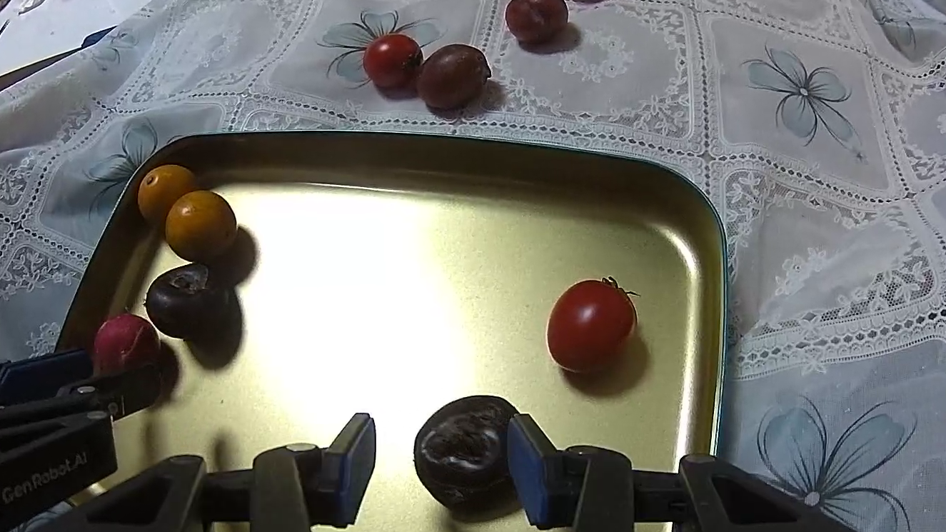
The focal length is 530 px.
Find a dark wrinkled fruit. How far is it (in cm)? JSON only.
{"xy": [464, 448], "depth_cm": 16.4}
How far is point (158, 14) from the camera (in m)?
0.359
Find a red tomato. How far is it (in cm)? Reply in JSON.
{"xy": [587, 323], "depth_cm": 19.9}
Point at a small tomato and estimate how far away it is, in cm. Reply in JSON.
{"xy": [390, 60], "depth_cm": 28.7}
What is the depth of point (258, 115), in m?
0.290
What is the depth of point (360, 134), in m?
0.250
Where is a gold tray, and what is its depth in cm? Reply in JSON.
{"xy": [709, 284], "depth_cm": 20.9}
